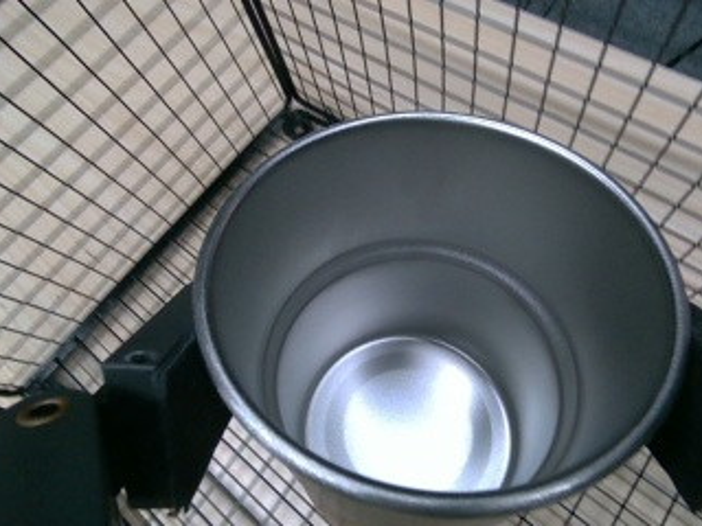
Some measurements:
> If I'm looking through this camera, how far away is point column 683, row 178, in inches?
8.2 in.
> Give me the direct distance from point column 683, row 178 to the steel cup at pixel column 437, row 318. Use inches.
6.2 in.
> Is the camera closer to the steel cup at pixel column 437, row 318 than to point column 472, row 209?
No.
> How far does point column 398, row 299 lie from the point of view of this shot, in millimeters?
128 mm.
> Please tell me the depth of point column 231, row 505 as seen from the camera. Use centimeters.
19.8 cm.
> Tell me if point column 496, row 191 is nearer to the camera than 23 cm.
Yes.
